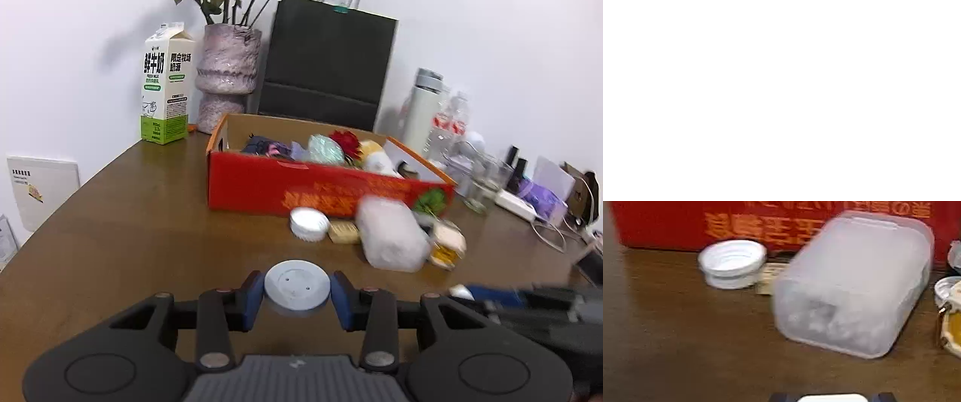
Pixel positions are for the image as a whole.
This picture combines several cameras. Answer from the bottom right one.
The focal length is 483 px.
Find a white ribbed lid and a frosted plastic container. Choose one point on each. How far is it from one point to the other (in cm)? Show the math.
White ribbed lid: at (732, 263), depth ≈ 29.8 cm
Frosted plastic container: at (853, 284), depth ≈ 23.4 cm
Difference across the image ≈ 7.5 cm
Depth difference = 29.8 - 23.4 = 6.4 cm
Total distance = √(difference across the image² + depth difference²) = √(7.5² + 6.4²) = 9.9 cm
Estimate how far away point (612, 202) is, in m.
0.335
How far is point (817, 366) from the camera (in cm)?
23.6
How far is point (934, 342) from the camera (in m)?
0.247
